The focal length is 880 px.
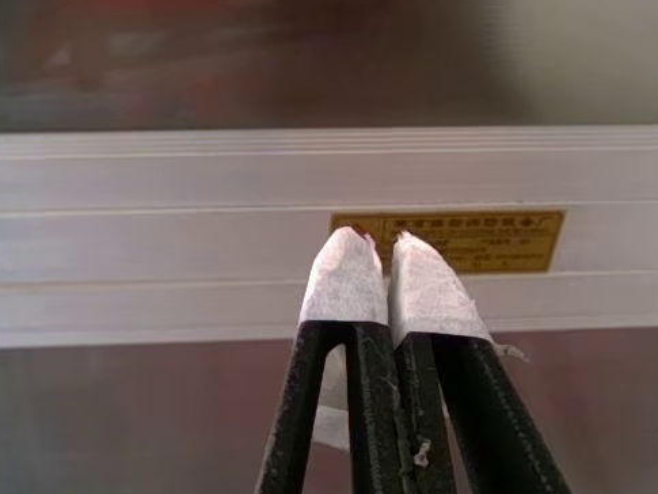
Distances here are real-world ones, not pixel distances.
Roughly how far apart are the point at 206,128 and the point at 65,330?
11.5 centimetres

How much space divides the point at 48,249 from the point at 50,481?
0.17 meters

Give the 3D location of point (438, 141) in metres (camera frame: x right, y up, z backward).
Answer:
(0.040, 0.038, -0.326)

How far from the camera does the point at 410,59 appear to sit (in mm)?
305

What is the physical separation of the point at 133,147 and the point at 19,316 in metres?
0.10

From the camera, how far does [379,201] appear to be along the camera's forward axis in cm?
33.5

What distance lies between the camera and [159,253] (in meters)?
0.34

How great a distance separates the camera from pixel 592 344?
401 mm

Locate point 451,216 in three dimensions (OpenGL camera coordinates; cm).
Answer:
(4.6, 1.1, -33.8)

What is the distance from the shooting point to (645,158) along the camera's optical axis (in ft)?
1.09

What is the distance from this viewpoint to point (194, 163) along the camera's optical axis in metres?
0.32

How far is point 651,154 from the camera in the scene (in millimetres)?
332

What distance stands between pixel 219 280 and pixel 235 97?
8.0cm

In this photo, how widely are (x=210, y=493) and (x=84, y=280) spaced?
0.18 m

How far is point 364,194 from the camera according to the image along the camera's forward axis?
33.3 centimetres

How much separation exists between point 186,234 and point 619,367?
21.8cm

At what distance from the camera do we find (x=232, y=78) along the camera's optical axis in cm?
30.2

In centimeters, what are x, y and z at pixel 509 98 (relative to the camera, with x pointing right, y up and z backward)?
(6.5, 5.3, -32.1)
